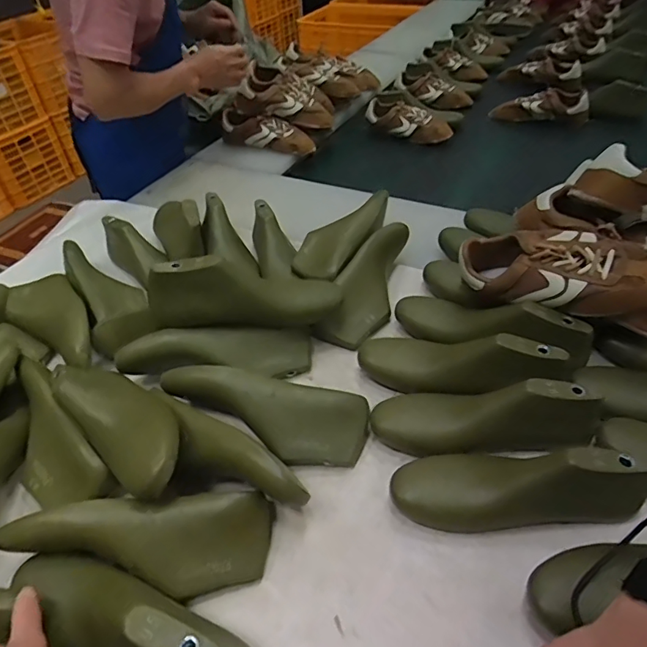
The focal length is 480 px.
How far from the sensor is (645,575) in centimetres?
32.6

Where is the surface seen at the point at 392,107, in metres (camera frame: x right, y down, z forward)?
(0.191, -0.594, 1.332)

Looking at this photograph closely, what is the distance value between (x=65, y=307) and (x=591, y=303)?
2.337 feet

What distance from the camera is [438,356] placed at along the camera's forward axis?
621 mm

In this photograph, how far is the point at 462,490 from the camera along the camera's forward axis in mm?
512

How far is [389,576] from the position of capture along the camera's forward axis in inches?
19.58

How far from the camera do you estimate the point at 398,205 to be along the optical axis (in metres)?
1.02

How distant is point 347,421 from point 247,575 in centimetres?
19.4

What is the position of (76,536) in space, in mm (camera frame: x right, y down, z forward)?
(-239, 205, 467)

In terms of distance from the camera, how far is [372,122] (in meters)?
1.37

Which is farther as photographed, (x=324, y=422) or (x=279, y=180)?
(x=279, y=180)

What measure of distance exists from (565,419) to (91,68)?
3.108 feet

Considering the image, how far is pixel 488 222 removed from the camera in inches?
34.13

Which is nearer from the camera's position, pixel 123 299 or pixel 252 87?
pixel 123 299

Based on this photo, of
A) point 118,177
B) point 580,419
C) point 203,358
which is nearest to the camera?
point 580,419

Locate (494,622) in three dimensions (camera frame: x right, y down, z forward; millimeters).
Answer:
(164, 288, 465)

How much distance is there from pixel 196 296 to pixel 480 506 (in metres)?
0.41

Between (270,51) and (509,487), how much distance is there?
171.2 centimetres

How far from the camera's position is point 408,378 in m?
0.64

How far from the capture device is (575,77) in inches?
60.49

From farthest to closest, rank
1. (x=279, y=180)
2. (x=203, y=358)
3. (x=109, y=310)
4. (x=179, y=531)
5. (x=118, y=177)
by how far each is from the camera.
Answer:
(x=118, y=177) > (x=279, y=180) > (x=109, y=310) > (x=203, y=358) > (x=179, y=531)

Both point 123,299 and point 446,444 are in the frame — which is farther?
point 123,299

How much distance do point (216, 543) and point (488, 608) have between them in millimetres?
275
